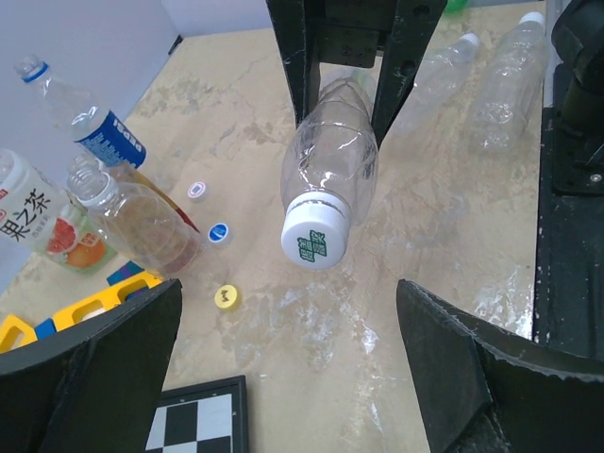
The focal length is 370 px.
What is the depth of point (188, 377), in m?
0.399
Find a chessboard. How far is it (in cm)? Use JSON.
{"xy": [200, 419], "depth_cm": 35.0}
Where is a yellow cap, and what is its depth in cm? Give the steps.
Location: (227, 299)
Edges: (214, 297), (240, 297)
Apparent size = 240 − 214 = 26 px
Actual size ≈ 3.1 cm
Depth = focal length × actual size / apparent size = 370 × 3.1 / 26 = 44.1 cm
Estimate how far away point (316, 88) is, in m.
0.242
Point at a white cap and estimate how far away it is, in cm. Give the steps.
Location: (317, 222)
Edges: (308, 268), (323, 192)
Apparent size = √((323 − 308)² + (268 − 192)²) = 77 px
Actual size ≈ 3.5 cm
Depth = focal length × actual size / apparent size = 370 × 3.5 / 77 = 16.8 cm
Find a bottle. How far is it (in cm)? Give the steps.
Location: (512, 77)
Edges: (483, 72), (538, 93)
Apparent size = √((538 − 483)² + (93 − 72)²) = 59 px
Actual size ≈ 6.7 cm
Depth = focal length × actual size / apparent size = 370 × 6.7 / 59 = 42.0 cm
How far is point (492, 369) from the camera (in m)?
0.072
